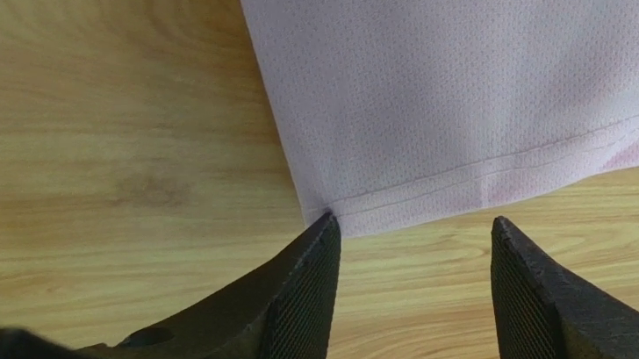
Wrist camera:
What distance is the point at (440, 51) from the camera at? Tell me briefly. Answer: Depth: 4.6 inches.
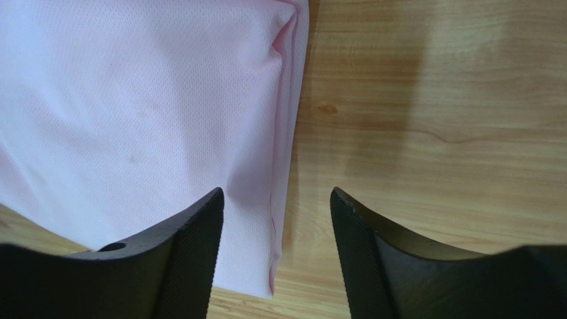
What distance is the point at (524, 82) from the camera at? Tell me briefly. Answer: Depth: 4.6 inches.
